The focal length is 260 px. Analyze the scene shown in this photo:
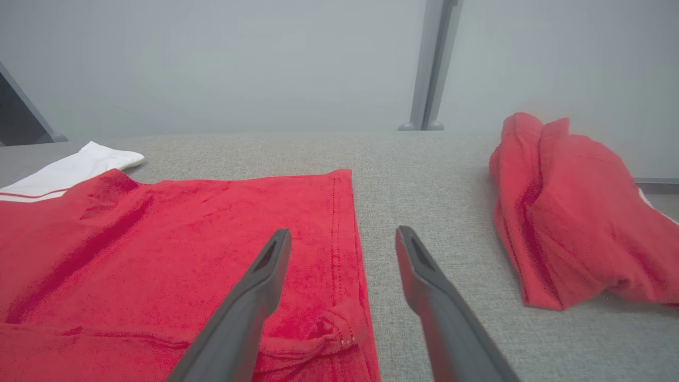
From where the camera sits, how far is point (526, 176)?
0.197m

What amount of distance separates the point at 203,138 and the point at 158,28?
1.169ft

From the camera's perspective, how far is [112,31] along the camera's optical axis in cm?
51.9

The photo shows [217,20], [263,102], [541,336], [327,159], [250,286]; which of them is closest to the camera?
[250,286]

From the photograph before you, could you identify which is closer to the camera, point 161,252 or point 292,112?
point 161,252

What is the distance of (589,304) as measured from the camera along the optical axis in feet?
0.542

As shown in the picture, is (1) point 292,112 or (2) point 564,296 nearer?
(2) point 564,296

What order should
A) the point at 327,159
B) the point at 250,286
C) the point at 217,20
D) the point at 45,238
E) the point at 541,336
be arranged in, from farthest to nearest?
the point at 217,20 > the point at 327,159 > the point at 45,238 > the point at 541,336 > the point at 250,286

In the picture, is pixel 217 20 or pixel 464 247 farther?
pixel 217 20

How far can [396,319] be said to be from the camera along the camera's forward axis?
16.0 centimetres

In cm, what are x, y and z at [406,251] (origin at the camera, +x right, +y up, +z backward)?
(2.4, -1.4, -9.2)

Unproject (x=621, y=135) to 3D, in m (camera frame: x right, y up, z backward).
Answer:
(0.720, 0.197, -0.631)

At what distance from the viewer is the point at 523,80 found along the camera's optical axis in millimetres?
559

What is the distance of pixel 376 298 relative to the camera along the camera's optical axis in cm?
17.0

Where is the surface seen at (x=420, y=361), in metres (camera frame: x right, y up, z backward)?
(0.046, -0.083, -0.144)

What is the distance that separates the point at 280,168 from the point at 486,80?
1.745 feet

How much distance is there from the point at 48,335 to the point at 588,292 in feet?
1.085

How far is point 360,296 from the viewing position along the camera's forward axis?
0.545 ft

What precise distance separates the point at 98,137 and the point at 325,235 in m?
0.847

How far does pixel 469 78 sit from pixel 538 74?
14.8 cm

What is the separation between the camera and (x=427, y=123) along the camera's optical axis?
639 millimetres

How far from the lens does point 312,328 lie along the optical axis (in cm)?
15.1

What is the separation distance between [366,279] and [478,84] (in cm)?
58.5
